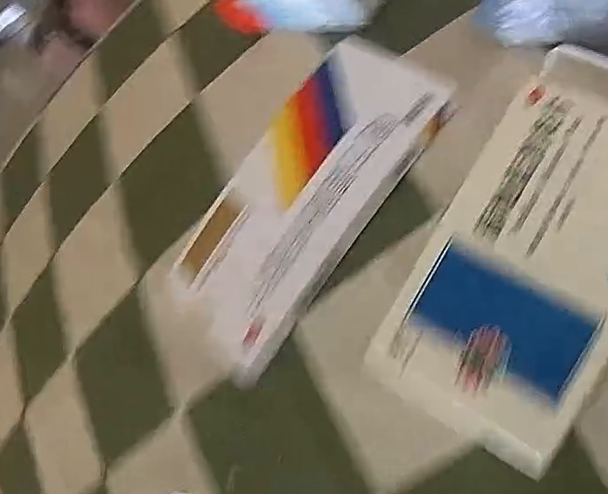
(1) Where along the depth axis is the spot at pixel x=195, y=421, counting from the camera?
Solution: 22.2 centimeters
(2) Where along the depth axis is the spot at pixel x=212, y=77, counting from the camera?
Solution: 29.0 centimeters
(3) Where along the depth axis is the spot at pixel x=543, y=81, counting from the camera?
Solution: 17.8 centimeters
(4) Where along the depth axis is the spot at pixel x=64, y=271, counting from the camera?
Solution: 32.2 centimeters
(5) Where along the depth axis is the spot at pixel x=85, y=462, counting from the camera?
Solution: 26.4 centimeters
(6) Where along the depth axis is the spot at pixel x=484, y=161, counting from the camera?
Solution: 18.1 centimeters
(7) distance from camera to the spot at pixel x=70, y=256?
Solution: 32.2 centimeters
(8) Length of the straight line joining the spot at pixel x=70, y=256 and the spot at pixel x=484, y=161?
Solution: 25.7 centimeters
